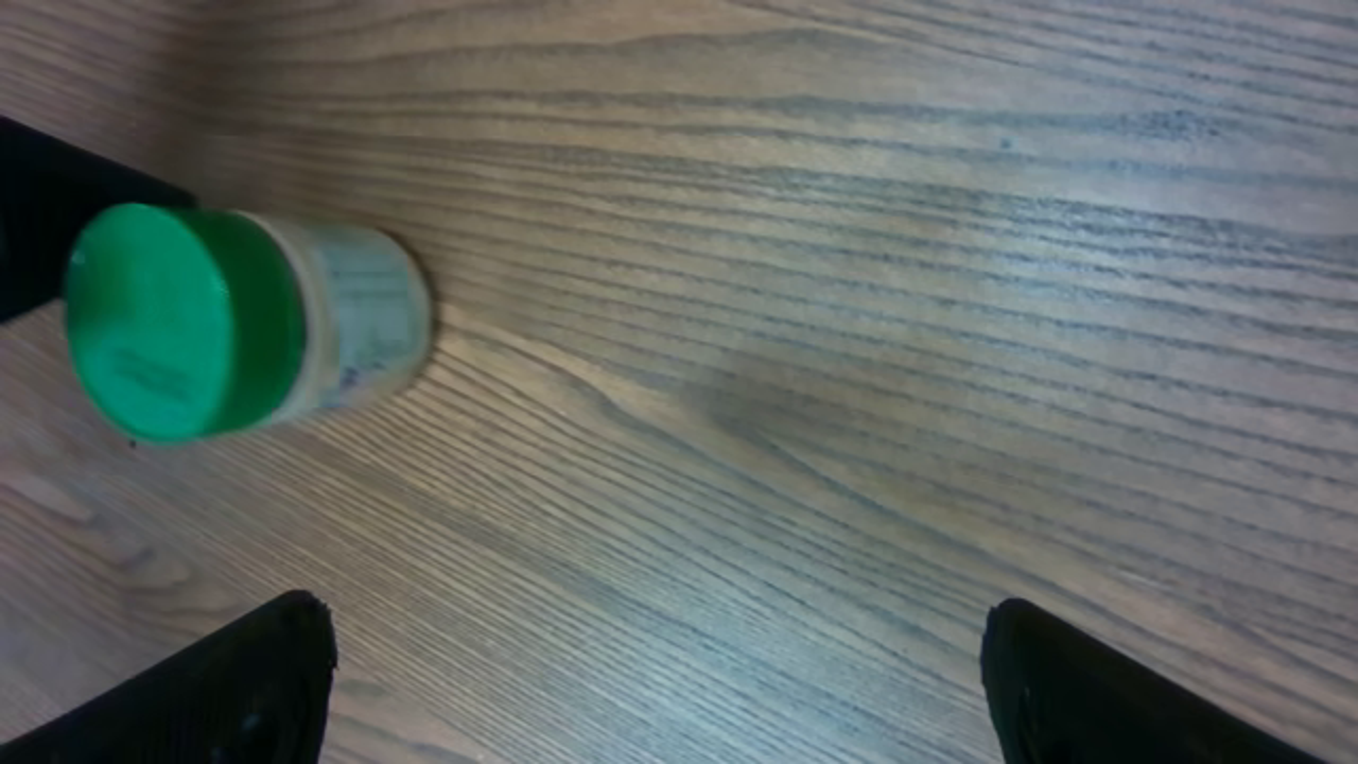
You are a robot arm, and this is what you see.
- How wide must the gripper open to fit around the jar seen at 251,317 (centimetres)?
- About 6.3 cm
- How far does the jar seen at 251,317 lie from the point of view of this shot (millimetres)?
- About 186 mm
